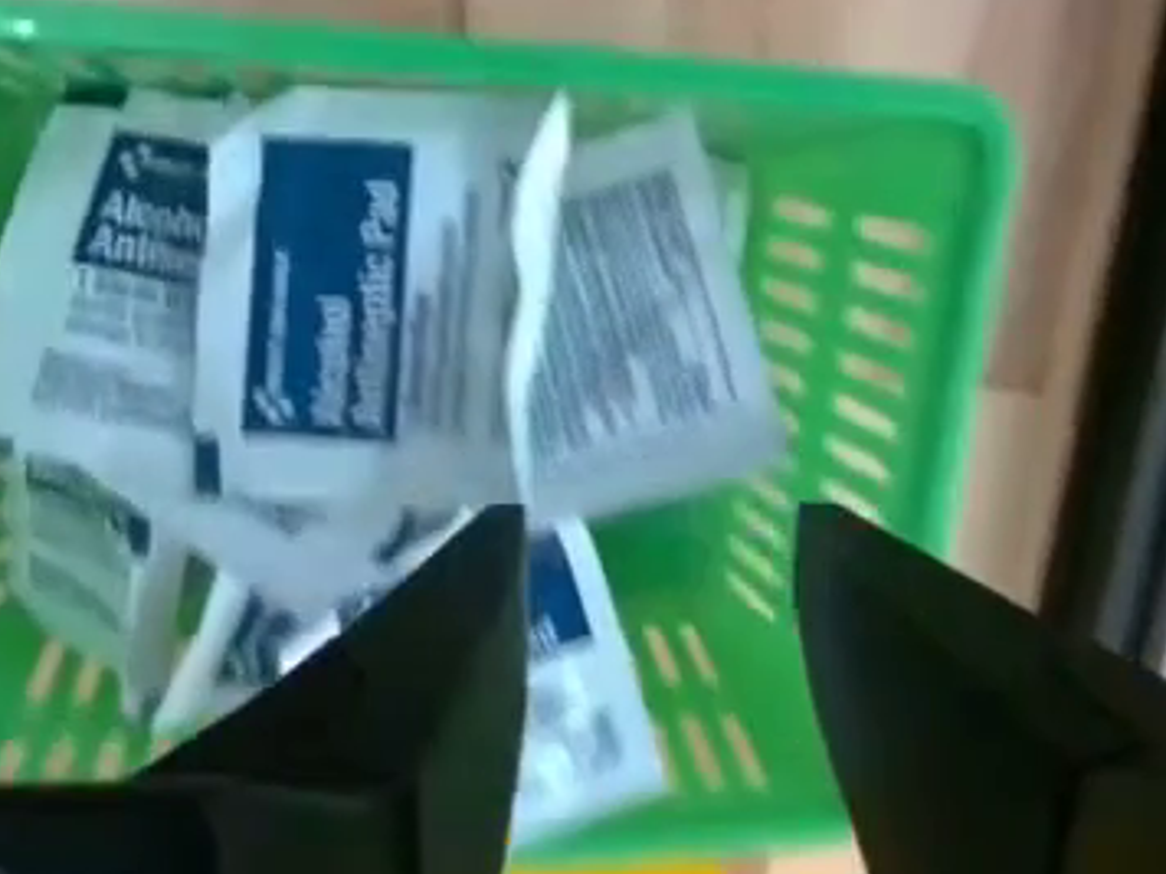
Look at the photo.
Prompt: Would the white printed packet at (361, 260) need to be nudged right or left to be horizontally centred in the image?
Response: right

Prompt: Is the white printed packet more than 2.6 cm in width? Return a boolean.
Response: True

